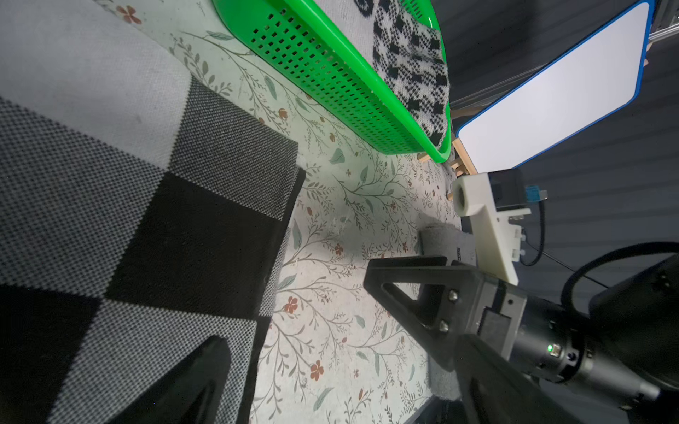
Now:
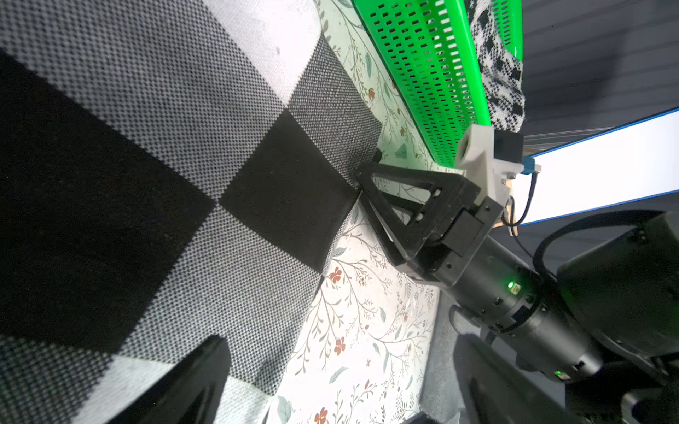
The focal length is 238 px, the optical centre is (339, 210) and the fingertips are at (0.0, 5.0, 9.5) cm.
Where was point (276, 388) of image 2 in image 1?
out of view
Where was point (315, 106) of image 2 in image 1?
[206, 156]
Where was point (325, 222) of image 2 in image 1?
[252, 264]
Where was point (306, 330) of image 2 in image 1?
[268, 371]
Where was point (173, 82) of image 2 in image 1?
[4, 200]
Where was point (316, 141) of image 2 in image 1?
[217, 189]
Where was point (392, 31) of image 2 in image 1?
[278, 50]
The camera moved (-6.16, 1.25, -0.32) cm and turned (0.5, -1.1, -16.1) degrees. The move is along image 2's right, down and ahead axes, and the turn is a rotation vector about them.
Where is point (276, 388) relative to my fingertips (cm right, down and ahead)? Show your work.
Match in image 1: out of view, so can't triangulate
Depth by eye ≈ 15.2 cm
Right of the camera ≈ -4.0 cm
Down from the camera ≈ 10.7 cm
Offset = (right, down, depth) − fingertips = (-4.0, 10.7, 15.2) − (0.0, 5.0, 9.5) = (-4.0, 5.7, 5.7) cm
Between the fingers? no
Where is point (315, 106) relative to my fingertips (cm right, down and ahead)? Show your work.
Match in image 1: (206, 156)
Lens distortion: small
With the camera's turn undone = (206, 156) rotated by (-0.5, 1.1, 16.1) degrees = (232, 125)
Disparity in x = 232 − 315 = -83 px
Pixels from centre = 232 − 339 = -107 px
Depth = (focal length × move right − pixels from centre × move ahead) ÷ disparity = (238 × (-6.16) − (-107) × (-0.32)) ÷ (-83) = (-1466.08 − 34.24) ÷ (-83) = -1500.32 ÷ (-83) = 18.1 cm
Right of the camera ≈ -1.8 cm
Down from the camera ≈ -7.4 cm
Offset = (right, down, depth) − fingertips = (-1.8, -7.4, 18.1) − (0.0, 5.0, 9.5) = (-1.8, -12.4, 8.6) cm
Between the fingers? no
